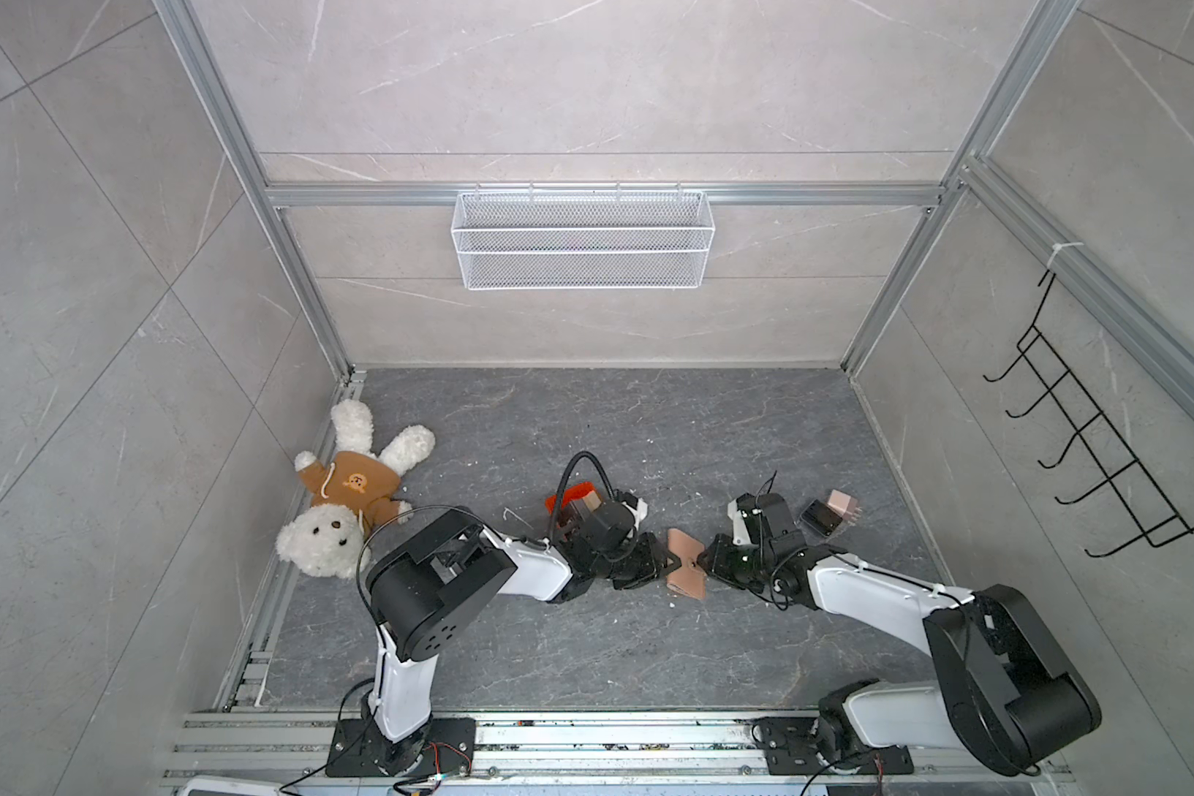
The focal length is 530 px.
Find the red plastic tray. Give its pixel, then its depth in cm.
(575, 493), 97.9 cm
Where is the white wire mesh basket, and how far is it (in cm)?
(675, 256), 100.5 cm
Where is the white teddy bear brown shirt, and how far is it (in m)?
(363, 497), 0.931 m
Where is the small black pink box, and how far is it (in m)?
(823, 517), 0.960 m
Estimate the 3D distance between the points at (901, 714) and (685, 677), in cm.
32.0
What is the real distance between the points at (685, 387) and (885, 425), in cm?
45.1
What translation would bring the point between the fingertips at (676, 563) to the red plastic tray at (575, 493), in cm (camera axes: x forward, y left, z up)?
9.0, 16.9, 10.3
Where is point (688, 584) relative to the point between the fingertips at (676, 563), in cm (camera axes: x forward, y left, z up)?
0.4, -2.0, -3.5
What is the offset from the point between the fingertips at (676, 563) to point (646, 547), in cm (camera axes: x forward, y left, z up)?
-7.3, 6.0, 4.7
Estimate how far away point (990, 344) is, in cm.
87.2
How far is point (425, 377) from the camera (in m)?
1.22
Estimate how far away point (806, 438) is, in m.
1.11
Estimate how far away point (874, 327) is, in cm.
116.2
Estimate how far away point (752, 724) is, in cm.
76.7
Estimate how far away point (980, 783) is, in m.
0.73
